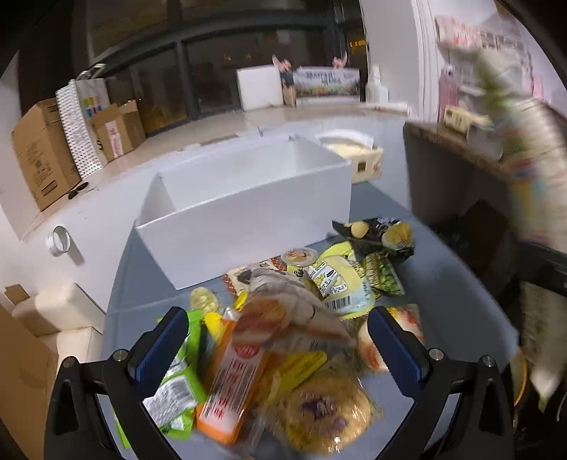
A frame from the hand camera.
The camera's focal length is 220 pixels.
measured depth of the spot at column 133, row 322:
9.8 in
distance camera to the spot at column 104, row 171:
19.8 in
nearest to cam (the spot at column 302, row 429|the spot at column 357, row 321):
the spot at column 302, row 429
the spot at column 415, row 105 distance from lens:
20.3 in
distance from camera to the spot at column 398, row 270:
10.6 in
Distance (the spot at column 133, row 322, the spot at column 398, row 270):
15.2 in
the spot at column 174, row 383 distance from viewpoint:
5.9 in
